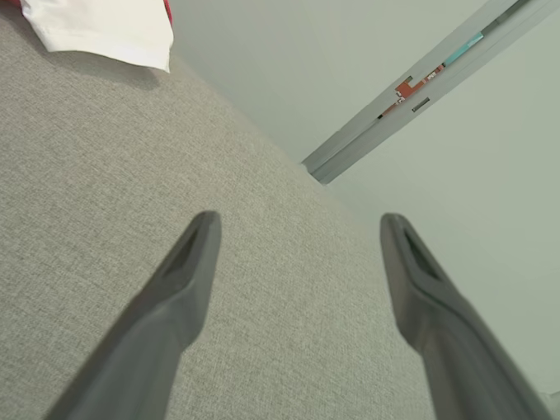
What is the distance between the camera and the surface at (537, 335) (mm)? 1006 mm.
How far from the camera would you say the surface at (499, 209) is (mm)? 816 mm.
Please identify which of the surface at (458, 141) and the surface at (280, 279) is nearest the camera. The surface at (280, 279).
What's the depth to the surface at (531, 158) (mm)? 746 mm.
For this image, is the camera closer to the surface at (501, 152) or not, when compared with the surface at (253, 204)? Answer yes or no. No.
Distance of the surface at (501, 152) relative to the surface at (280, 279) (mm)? 627 mm.
